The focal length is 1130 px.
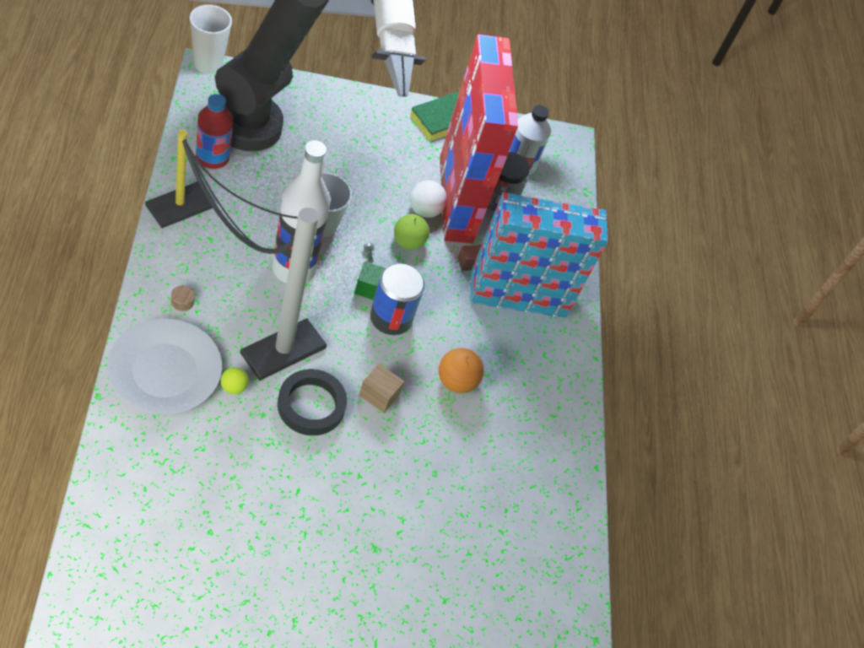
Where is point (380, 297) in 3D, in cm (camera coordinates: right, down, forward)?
(-8.3, -4.3, 183.7)

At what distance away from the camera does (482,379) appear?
1.842m

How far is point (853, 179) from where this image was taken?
11.018 feet

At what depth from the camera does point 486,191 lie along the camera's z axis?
76.00 inches

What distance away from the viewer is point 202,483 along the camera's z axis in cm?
168.4

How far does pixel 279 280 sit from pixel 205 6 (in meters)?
0.564

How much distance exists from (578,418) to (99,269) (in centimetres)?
129.9

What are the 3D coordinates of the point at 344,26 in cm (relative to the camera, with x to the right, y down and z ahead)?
(-25.3, -86.0, 326.9)

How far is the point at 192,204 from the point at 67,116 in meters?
1.104

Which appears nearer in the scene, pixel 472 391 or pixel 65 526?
pixel 65 526

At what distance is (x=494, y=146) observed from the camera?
6.026 feet

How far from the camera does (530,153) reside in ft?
6.951

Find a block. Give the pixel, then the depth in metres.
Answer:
(368, 280), 1.903 metres

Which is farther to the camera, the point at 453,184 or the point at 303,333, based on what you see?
the point at 453,184

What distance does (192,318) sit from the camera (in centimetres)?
184.0

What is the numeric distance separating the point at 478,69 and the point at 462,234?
0.993 feet

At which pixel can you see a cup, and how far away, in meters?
(209,37), 2.060 meters

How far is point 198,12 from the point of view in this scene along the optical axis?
208.7 centimetres

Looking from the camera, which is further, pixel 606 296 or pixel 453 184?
pixel 606 296
